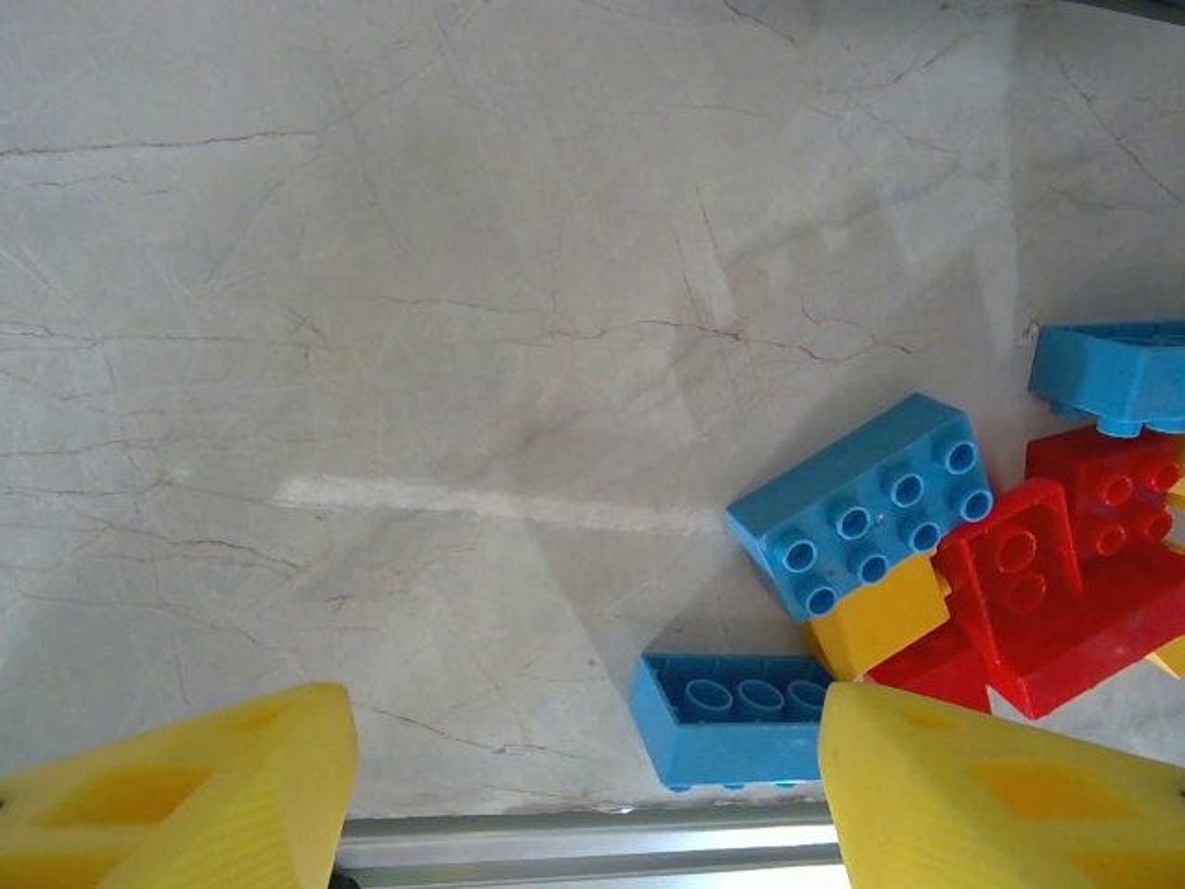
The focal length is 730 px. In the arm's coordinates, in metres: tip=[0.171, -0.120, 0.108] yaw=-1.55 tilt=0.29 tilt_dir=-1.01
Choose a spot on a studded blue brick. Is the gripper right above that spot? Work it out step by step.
Studded blue brick: at (1117, 375)
Spot straight below the gripper: (487, 478)
Error right in the image: about 0.156 m
Error up in the image: about 0.023 m
Image right, in the arm's axes = (cos(yaw), sin(yaw)) = (cos(-1.55), sin(-1.55)) = (0.021, -1.000)
Image up, in the arm's axes = (-sin(yaw), cos(yaw)) = (1.000, 0.021)
Move = error right * image right + error up * image up = 0.156 * (0.021, -1.000) + 0.023 * (1.000, 0.021) = (0.026, -0.156) m
New position = tip + move = (0.171, -0.120) + (0.026, -0.156) = (0.197, -0.276) m
Distance to move = sqrt(0.026^2 + (-0.156)^2) = 0.158 m
Lined up (within 0.02 m)? 0.158 >= 0.02, so no
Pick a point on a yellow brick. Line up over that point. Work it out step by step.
Yellow brick: at (885, 615)
Spot straight below the gripper: (487, 478)
Error right in the image: about 0.107 m
Error up in the image: about -0.046 m
Image right, in the arm's axes = (cos(yaw), sin(yaw)) = (cos(-1.55), sin(-1.55)) = (0.021, -1.000)
Image up, in the arm's axes = (-sin(yaw), cos(yaw)) = (1.000, 0.021)
Move = error right * image right + error up * image up = 0.107 * (0.021, -1.000) + (-0.046) * (1.000, 0.021) = (-0.044, -0.108) m
New position = tip + move = (0.171, -0.120) + (-0.044, -0.108) = (0.127, -0.228) m
Distance to move = sqrt((-0.044)^2 + (-0.108)^2) = 0.117 m
Lined up before the move (within 0.02 m)? 0.117 >= 0.02, so no
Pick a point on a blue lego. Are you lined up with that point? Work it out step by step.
Blue lego: at (874, 500)
Spot straight below the gripper: (487, 478)
Error right in the image: about 0.095 m
Error up in the image: about -0.008 m
Image right, in the arm's axes = (cos(yaw), sin(yaw)) = (cos(-1.55), sin(-1.55)) = (0.021, -1.000)
Image up, in the arm's axes = (-sin(yaw), cos(yaw)) = (1.000, 0.021)
Move = error right * image right + error up * image up = 0.095 * (0.021, -1.000) + (-0.008) * (1.000, 0.021) = (-0.006, -0.095) m
New position = tip + move = (0.171, -0.120) + (-0.006, -0.095) = (0.165, -0.215) m
Distance to move = sqrt((-0.006)^2 + (-0.095)^2) = 0.095 m
Lined up (within 0.02 m)? 0.095 >= 0.02, so no
